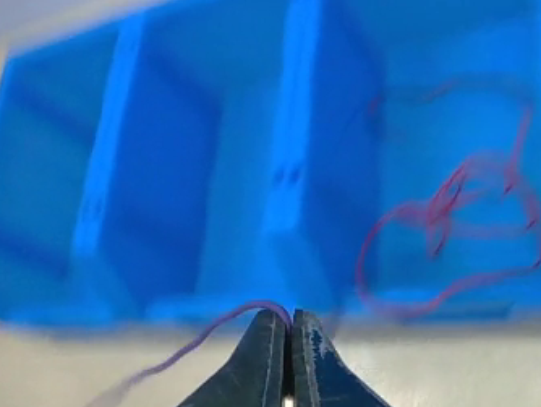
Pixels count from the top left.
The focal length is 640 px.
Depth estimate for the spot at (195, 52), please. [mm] 534 mm
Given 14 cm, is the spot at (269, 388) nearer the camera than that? yes
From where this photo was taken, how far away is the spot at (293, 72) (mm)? 394 mm
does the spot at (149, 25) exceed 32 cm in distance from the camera yes
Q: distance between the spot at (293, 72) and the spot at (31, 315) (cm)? 29.4 cm
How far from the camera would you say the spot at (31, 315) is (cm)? 51.6 cm
